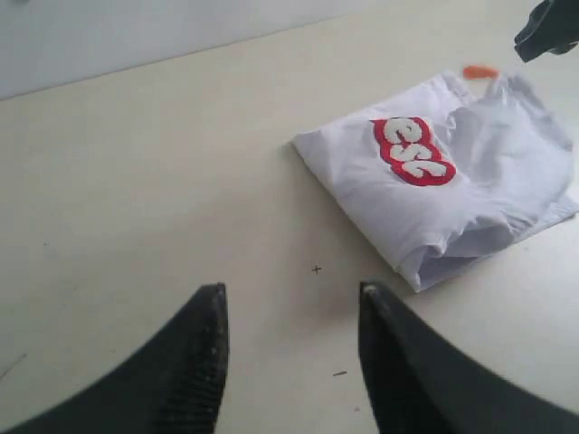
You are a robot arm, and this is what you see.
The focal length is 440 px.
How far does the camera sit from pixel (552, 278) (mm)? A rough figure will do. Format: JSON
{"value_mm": 504}
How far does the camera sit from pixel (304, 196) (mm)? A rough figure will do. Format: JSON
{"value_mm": 527}
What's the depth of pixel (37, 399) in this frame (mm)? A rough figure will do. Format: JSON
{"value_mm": 369}
